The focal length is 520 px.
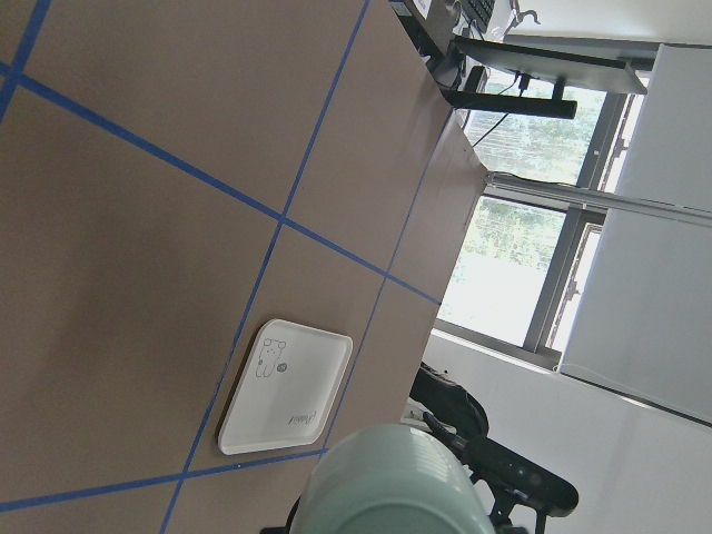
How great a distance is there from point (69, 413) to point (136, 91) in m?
0.348

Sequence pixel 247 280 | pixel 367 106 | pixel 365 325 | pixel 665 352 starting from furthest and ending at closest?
pixel 665 352, pixel 365 325, pixel 367 106, pixel 247 280

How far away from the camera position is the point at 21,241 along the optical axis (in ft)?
1.532

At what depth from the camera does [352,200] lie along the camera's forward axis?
0.909 meters

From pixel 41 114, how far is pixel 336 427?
0.846m

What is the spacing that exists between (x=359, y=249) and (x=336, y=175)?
0.598ft

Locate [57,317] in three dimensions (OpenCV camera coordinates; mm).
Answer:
(-298, 48, 515)

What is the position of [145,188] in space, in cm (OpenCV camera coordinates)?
(-22.8, -8.7, 55.8)

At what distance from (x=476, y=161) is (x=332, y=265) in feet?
2.100

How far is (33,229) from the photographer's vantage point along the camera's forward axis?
1.549ft

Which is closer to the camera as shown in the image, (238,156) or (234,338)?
(238,156)

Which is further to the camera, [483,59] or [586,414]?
[586,414]

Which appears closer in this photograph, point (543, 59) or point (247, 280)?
point (247, 280)

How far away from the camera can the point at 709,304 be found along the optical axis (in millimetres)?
2168

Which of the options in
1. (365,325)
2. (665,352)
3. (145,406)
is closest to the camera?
(145,406)

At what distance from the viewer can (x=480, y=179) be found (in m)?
1.427

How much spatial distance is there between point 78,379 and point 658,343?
232.2 centimetres

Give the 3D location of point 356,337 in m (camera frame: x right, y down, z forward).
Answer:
(0.001, 0.142, 1.071)

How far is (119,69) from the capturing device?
498 millimetres

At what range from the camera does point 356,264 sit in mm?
986

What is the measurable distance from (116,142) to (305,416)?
0.633 metres

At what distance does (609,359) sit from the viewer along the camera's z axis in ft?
7.533

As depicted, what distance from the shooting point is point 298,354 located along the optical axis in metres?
0.900
